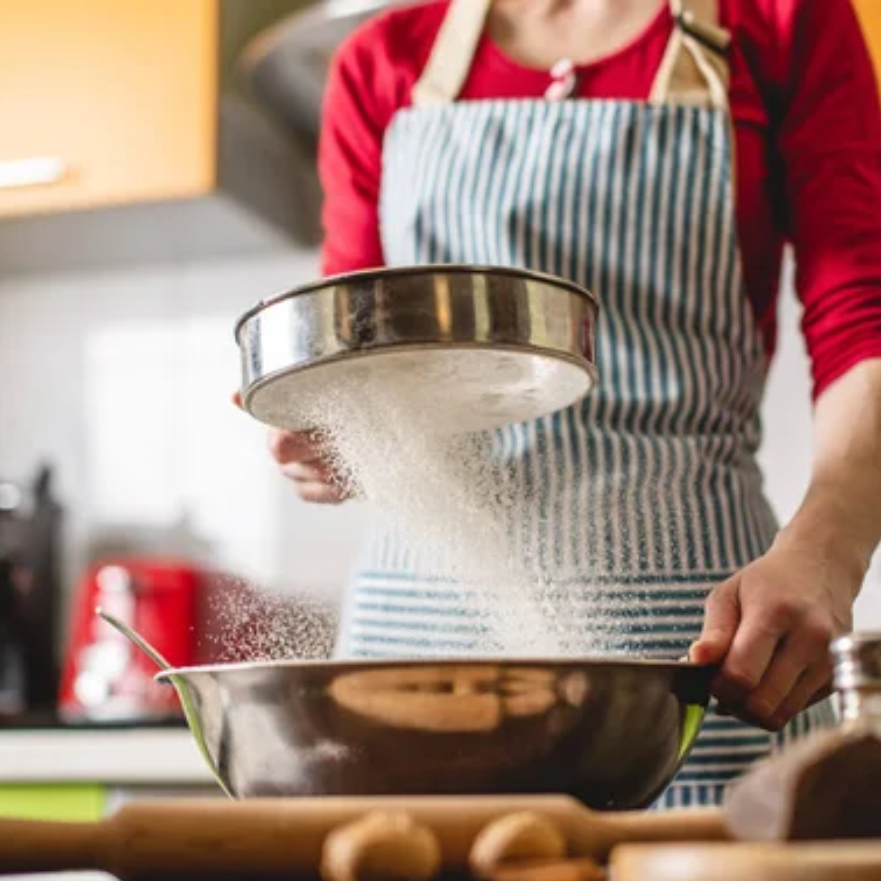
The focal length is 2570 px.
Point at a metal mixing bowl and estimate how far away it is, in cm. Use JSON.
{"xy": [446, 726], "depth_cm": 129.2}
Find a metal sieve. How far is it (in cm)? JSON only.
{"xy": [423, 346], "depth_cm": 142.5}
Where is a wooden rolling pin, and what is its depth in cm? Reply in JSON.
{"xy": [273, 837], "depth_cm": 119.4}
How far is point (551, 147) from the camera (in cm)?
199.4
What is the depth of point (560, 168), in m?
1.992
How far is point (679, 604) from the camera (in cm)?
177.8
